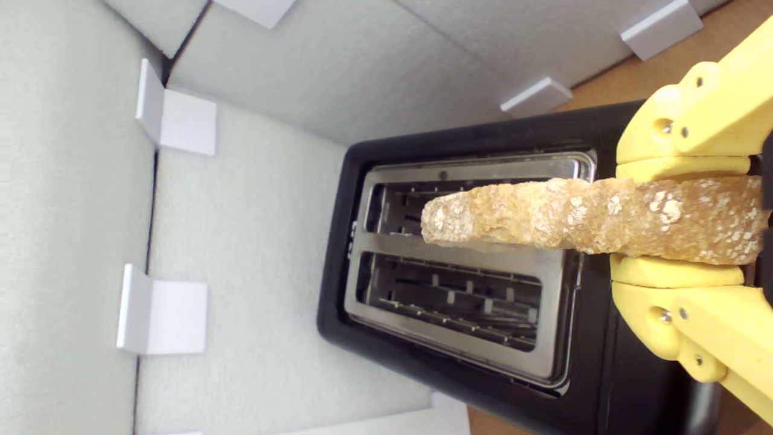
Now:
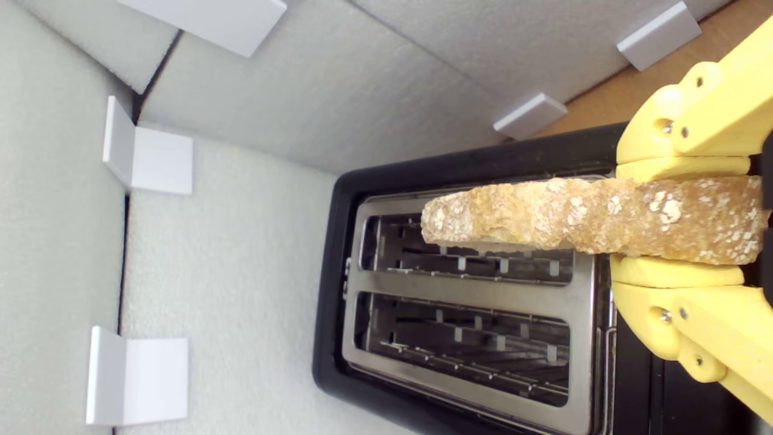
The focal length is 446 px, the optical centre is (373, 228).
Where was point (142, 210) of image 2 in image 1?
[170, 167]
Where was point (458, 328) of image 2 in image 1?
[451, 292]
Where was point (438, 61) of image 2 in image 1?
[449, 41]
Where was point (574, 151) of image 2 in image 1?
[559, 130]
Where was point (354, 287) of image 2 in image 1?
[358, 247]
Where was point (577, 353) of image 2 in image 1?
[546, 307]
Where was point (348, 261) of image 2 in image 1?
[354, 224]
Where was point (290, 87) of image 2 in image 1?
[309, 59]
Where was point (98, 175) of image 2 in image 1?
[131, 131]
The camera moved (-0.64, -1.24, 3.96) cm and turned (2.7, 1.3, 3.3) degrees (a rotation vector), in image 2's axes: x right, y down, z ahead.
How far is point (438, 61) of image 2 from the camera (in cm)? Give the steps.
In image 1: (449, 41)
Lens distortion: small
Corrected for the turn = (449, 41) rotated by (-2.7, -1.3, -3.3) degrees = (427, 62)
Parallax in x = 427 - 438 = -11 px
Pixels from centre = 427 - 373 = 54 px
Depth = (focal length · move right - pixels from centre · move ahead) / parallax = (446 · (-0.64) - 54 · 3.96) / (-11) = (-285.44 - 213.84) / (-11) = -499.28 / (-11) = 45.4 cm
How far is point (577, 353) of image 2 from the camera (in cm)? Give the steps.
In image 1: (546, 307)
Lens distortion: small
Corrected for the turn = (546, 307) rotated by (-2.7, -1.3, -3.3) degrees = (541, 318)
Parallax in x = 541 - 577 = -36 px
Pixels from centre = 541 - 373 = 168 px
Depth = (focal length · move right - pixels from centre · move ahead) / parallax = (446 · (-0.64) - 168 · 3.96) / (-36) = (-285.44 - 665.28) / (-36) = -950.72 / (-36) = 26.4 cm
